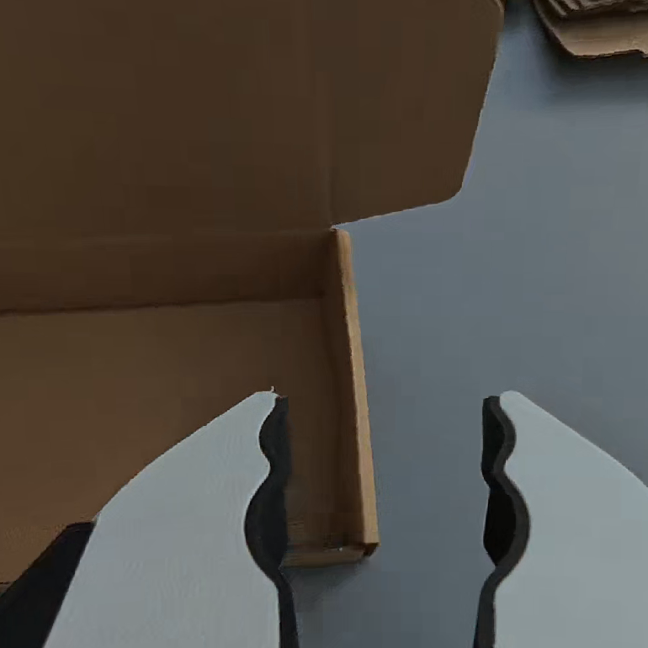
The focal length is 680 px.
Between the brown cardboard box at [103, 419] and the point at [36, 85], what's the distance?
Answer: 0.116 m
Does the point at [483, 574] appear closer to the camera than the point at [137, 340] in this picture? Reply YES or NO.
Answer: YES
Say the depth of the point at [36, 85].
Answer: 0.171 m
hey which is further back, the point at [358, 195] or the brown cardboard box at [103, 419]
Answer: The brown cardboard box at [103, 419]
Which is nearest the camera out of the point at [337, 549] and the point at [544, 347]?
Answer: The point at [337, 549]
